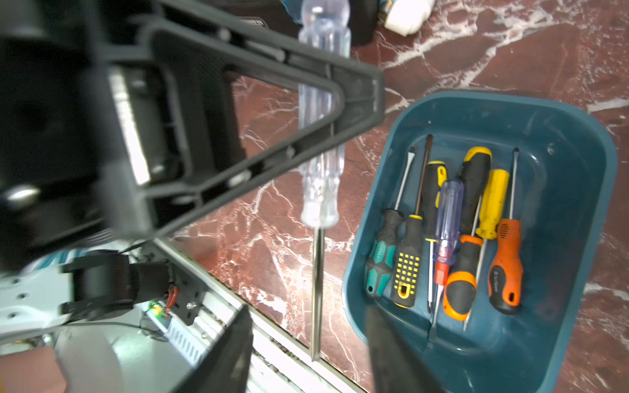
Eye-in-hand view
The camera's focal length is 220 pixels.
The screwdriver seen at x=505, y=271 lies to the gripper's right.
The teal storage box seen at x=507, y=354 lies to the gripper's right.
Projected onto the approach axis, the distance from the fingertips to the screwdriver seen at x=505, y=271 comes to 96 millimeters.
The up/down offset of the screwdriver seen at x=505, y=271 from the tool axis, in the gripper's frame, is 68 millimeters down.
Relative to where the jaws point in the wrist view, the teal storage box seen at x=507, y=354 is 132 millimeters down.
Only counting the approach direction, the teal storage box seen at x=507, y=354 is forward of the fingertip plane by 62 millimeters.
